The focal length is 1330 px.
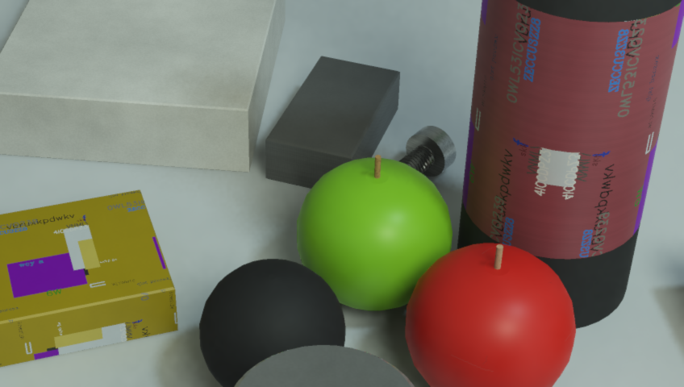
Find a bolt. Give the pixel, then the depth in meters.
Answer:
(430, 151), 0.635 meters

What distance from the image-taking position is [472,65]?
2.386 feet

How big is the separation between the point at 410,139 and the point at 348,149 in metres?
0.037

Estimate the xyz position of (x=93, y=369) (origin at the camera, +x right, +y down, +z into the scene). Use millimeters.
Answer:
(-100, 71, 538)

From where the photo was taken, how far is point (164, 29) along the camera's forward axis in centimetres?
67.8

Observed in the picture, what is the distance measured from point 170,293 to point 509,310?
14.2 cm

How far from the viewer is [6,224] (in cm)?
57.1

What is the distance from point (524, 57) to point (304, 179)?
0.172m

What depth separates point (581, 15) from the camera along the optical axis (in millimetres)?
470

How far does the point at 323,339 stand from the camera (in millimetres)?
497

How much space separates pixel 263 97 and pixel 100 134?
8.9 centimetres

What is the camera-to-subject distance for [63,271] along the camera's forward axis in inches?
21.56

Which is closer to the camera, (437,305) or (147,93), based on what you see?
(437,305)

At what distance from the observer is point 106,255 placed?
556 mm

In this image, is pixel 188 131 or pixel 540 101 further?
pixel 188 131

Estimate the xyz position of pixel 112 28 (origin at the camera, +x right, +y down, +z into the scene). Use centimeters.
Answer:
(-11.7, -8.4, 67.7)

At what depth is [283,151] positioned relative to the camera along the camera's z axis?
0.627 metres

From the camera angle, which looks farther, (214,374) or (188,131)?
(188,131)

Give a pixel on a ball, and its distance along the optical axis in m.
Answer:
(266, 316), 0.490 m
